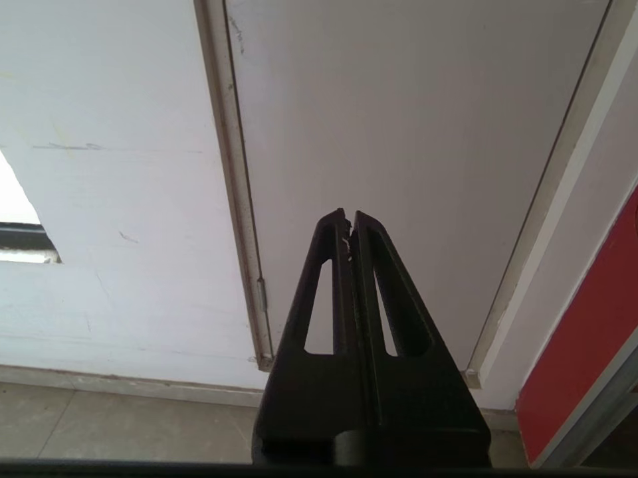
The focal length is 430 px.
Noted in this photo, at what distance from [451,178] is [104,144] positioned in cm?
58.7

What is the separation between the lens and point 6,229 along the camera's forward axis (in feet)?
3.14

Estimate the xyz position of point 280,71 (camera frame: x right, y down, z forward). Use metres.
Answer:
(-0.058, -0.252, 0.651)

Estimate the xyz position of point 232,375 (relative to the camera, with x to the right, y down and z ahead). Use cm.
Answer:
(-23.4, 36.6, 116.0)

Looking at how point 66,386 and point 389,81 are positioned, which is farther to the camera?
point 66,386

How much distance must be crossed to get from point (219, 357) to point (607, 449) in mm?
872

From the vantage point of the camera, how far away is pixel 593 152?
65.0 centimetres

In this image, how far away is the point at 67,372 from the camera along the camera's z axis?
4.041 feet

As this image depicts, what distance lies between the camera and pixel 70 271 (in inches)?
37.03

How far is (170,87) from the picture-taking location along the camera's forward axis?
0.65 m

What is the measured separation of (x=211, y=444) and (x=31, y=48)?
99.4cm

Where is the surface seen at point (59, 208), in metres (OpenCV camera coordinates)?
(-0.499, -0.059, 0.822)

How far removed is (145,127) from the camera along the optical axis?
694mm

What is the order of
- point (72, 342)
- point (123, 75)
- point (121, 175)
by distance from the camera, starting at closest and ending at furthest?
point (123, 75), point (121, 175), point (72, 342)

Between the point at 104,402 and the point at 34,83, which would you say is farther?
the point at 104,402

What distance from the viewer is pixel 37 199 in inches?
31.94

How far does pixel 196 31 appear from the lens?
0.59 m

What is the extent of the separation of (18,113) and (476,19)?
71.3 centimetres

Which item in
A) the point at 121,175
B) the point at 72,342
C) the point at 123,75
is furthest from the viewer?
the point at 72,342

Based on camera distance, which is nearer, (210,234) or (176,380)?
(210,234)

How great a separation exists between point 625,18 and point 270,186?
562mm

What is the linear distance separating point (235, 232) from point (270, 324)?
0.32 m

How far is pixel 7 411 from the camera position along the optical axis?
3.985ft
